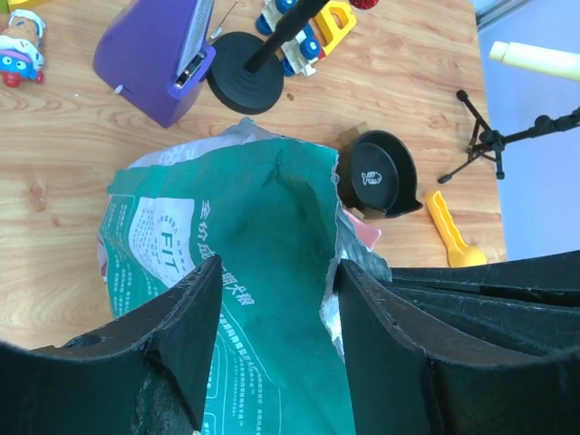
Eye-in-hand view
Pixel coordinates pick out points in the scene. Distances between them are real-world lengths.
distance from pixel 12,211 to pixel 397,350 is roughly 42cm
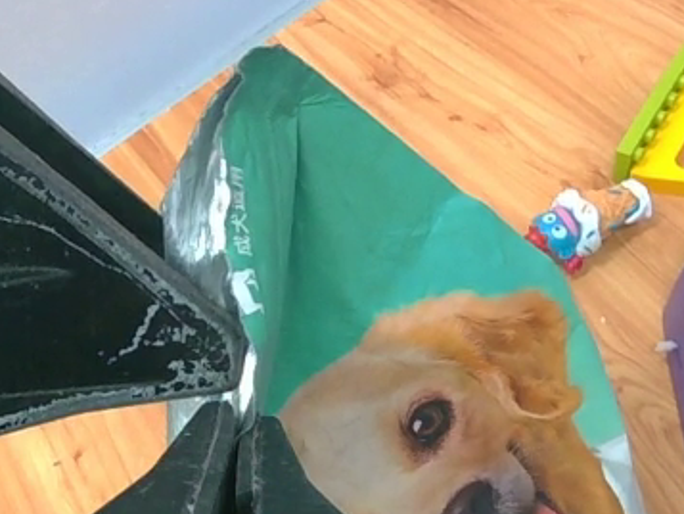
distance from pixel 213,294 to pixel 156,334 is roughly 2cm
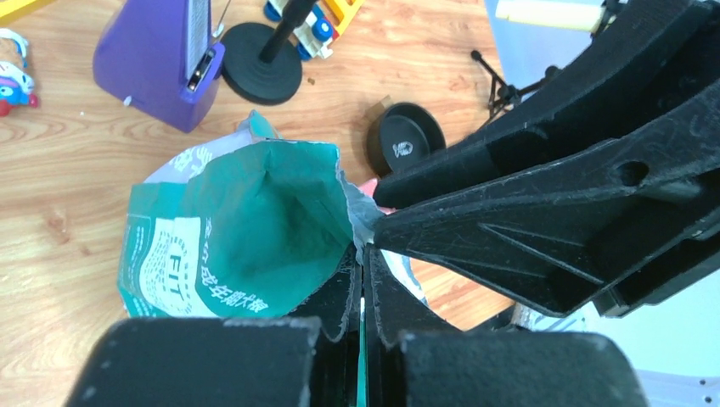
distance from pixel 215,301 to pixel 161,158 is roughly 29cm
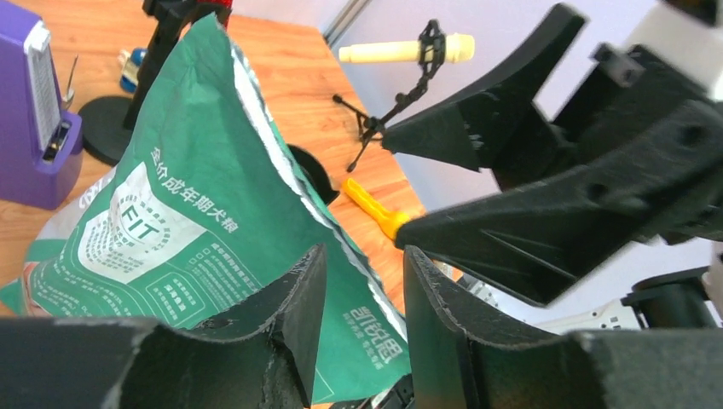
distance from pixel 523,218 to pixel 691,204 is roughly 5cm
